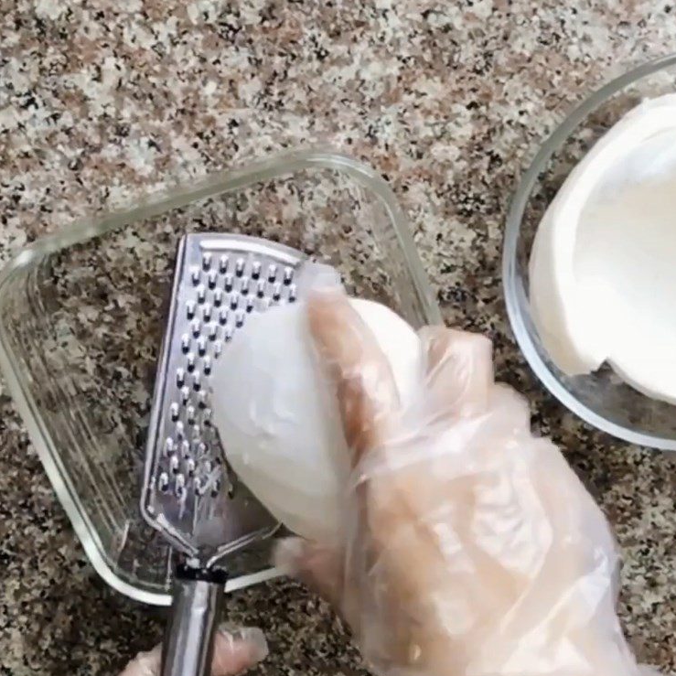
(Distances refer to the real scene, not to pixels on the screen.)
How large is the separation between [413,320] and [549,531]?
0.15 metres

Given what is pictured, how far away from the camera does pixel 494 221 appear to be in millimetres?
723

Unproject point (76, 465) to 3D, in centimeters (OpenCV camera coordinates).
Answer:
(-15, 7, 67)

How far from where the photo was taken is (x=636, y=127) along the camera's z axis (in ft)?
2.19

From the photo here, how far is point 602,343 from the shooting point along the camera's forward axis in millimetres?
682

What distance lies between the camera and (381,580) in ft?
1.88

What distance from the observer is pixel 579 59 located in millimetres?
727

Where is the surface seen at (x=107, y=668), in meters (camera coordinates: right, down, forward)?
(-0.13, 0.19, 0.70)

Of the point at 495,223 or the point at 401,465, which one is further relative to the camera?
the point at 495,223

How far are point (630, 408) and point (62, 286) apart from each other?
1.12ft

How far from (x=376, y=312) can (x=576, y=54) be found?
236 millimetres

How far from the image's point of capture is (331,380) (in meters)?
0.58

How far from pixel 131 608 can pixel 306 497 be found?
0.17m

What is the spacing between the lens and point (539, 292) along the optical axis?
26.7 inches

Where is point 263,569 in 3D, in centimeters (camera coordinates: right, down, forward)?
(-4, 13, 68)

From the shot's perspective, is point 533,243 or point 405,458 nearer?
point 405,458

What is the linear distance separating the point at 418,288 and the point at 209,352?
0.13m

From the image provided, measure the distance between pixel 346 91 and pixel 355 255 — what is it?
0.34 feet

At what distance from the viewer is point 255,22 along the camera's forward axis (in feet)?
2.32

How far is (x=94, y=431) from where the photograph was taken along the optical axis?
67 cm

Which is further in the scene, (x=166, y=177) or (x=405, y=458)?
(x=166, y=177)
